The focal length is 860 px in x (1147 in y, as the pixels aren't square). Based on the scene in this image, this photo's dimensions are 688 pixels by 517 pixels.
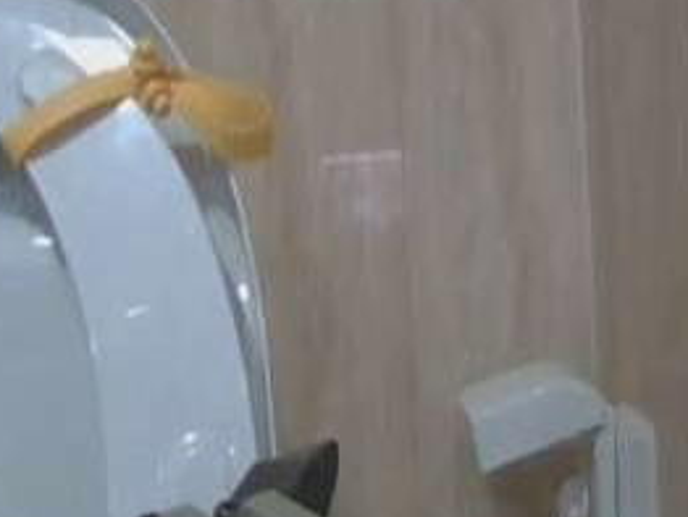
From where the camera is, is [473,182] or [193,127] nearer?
[193,127]

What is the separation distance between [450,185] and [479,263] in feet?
0.197

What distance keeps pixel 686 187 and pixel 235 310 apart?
0.302 meters

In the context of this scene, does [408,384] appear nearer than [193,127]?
No

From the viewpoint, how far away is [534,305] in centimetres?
75.7

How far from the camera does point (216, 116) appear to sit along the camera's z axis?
1.699 feet

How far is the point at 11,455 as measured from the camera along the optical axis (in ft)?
1.805

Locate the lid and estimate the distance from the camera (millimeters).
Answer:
(193, 324), 497 millimeters

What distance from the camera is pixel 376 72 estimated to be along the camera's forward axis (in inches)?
30.95

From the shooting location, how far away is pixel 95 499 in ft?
1.789

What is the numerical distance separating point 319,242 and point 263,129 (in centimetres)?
27.5

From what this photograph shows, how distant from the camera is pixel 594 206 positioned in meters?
0.755

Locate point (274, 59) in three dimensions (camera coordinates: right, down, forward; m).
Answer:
(-0.060, -0.136, 0.791)

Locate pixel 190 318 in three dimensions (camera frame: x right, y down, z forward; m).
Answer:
(-0.082, 0.024, 0.498)

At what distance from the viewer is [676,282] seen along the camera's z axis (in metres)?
0.577

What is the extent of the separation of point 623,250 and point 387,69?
0.824 feet

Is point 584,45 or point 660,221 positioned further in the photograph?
point 584,45

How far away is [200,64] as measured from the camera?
0.798 m
